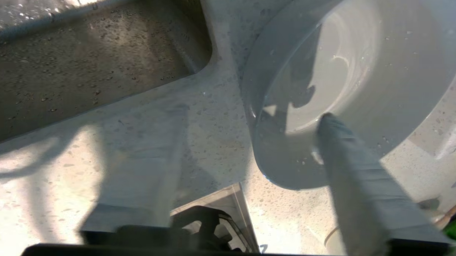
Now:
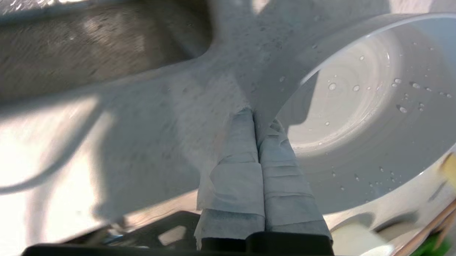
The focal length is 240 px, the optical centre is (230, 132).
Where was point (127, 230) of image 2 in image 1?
hidden
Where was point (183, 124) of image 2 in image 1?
[189, 139]
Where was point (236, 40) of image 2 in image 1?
[235, 53]
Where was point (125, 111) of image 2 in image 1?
[131, 133]
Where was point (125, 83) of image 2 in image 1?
[127, 108]
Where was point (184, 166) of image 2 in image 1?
[194, 176]
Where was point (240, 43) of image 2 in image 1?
[240, 56]
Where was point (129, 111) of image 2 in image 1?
[134, 133]
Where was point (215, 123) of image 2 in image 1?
[220, 135]
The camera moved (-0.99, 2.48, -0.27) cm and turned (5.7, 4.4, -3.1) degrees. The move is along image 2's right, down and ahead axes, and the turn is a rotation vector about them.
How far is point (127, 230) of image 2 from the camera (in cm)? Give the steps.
Match in image 1: hidden, so can't triangulate
Depth ~ 19.5 cm
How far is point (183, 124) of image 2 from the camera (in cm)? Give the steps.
Match in image 1: (189, 139)
Lens distortion: small
Corrected for the turn = (189, 139) rotated by (-5.7, -4.4, 3.1) degrees = (168, 161)
Disparity in y = 161 - 124 = 37 px
Pixels from centre = 161 - 132 = 29 px
Depth = (focal length * move down - pixels from centre * move ahead) / disparity = (240 * 2.48 - 29 * (-0.27)) / 37 = (595.2 - (-7.83)) / 37 = 603.03 / 37 = 16.3 cm
